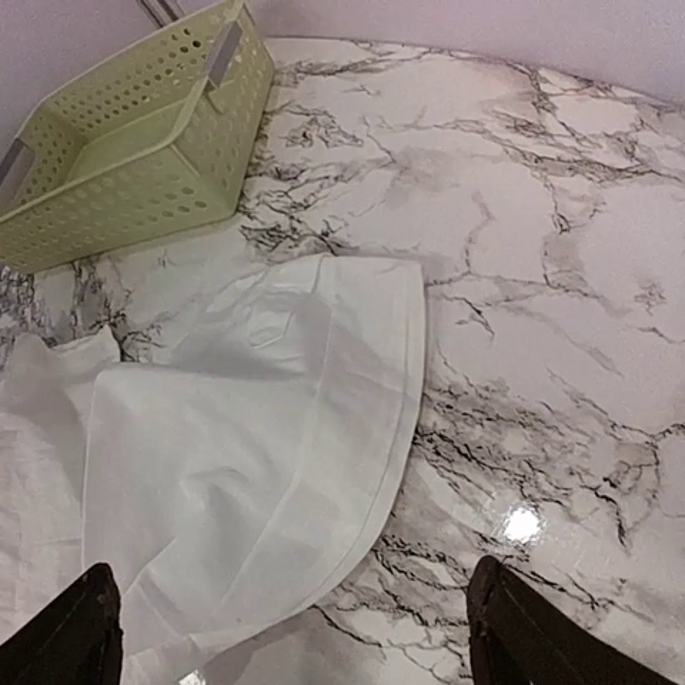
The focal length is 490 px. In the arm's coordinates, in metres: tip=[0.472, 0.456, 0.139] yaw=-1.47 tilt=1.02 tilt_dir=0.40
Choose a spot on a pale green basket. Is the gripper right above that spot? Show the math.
Pale green basket: at (166, 179)
Spot straight below the gripper: (411, 585)
Error right in the picture ~ -0.109 m
Error up in the picture ~ 0.236 m
Picture right, in the arm's axes = (cos(yaw), sin(yaw)) = (cos(-1.47), sin(-1.47)) = (0.101, -0.995)
Picture up, in the arm's axes = (-sin(yaw), cos(yaw)) = (0.995, 0.101)
Move = error right * picture right + error up * picture up = -0.109 * (0.101, -0.995) + 0.236 * (0.995, 0.101) = (0.224, 0.132) m
New position = tip + move = (0.472, 0.456) + (0.224, 0.132) = (0.696, 0.588) m
Length of the move = sqrt(0.224**2 + 0.132**2) = 0.260 m
Lined up (within 0.02 m)? 0.260 >= 0.02, so no
